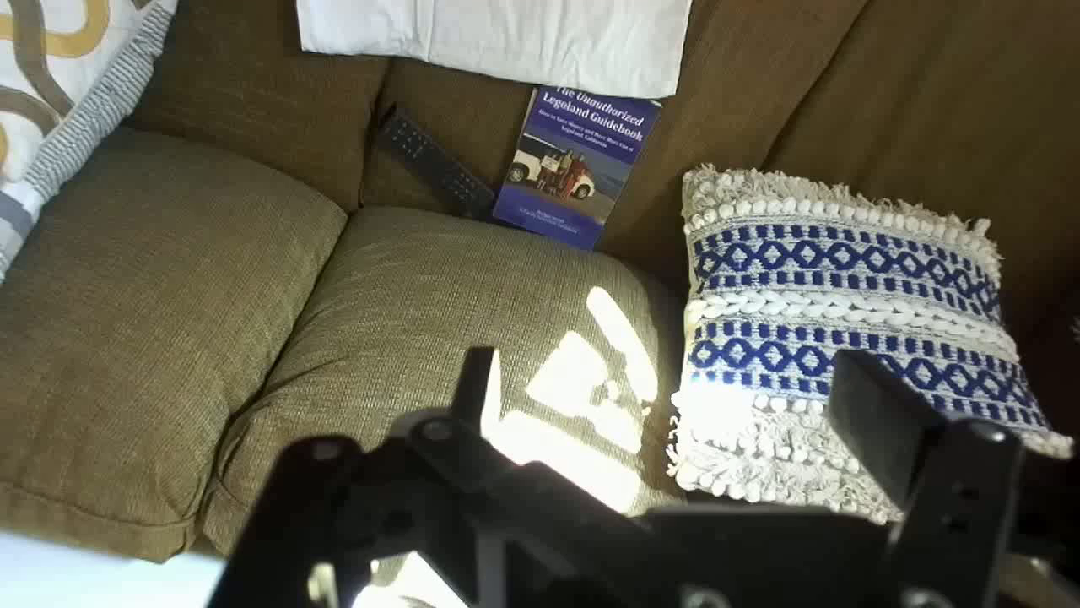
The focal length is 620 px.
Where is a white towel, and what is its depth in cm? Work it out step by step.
Location: (591, 45)
Opposite edges: (305, 48), (682, 48)
Size in the image = 682 − 305 = 377 px
Physical size ≈ 47.5 cm
Depth = focal length × physical size ÷ size in the image = 620 × 47.5 ÷ 377 = 78.1 cm
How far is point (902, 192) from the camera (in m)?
0.845
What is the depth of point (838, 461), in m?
0.656
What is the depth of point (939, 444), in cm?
11.1
